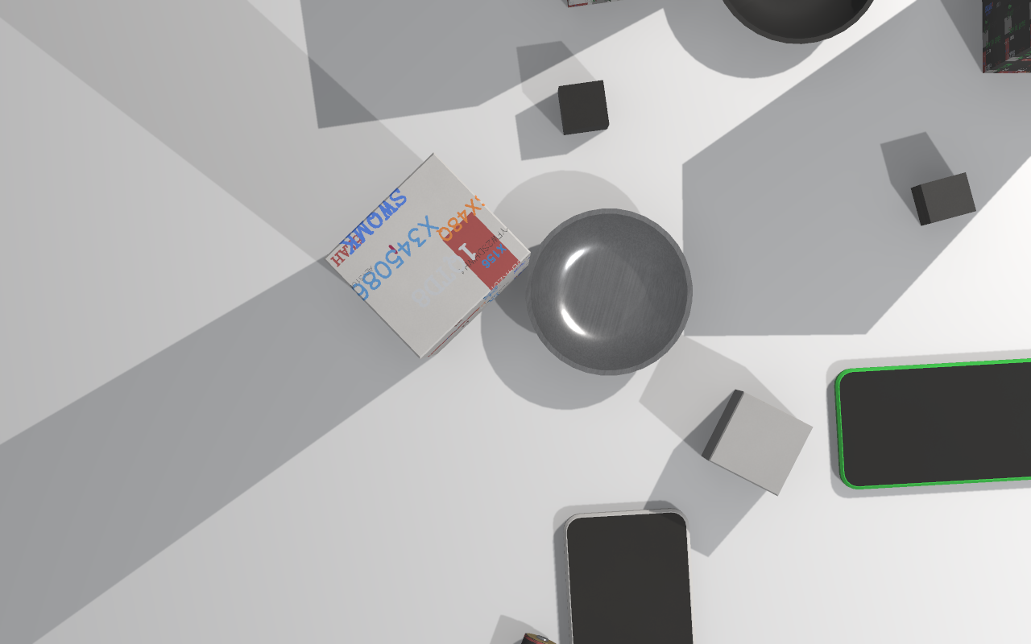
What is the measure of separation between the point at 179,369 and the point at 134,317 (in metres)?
0.040

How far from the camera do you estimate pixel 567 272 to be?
109.9 centimetres

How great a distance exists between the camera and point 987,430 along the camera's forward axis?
43.11 inches

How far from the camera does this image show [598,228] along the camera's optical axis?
1.090 meters

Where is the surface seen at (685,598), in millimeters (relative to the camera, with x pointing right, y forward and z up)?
(98, 1095, -160)

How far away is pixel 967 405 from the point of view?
3.593 ft

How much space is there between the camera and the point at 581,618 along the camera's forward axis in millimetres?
1094

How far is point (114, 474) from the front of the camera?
3.619 feet

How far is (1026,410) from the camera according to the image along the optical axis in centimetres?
109.5

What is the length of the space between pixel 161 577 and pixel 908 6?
1.799ft

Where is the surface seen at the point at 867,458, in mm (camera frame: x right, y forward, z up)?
(204, 1095, -79)

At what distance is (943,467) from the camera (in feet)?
3.592

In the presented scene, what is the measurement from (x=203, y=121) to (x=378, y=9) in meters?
0.121

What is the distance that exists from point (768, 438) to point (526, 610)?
176mm
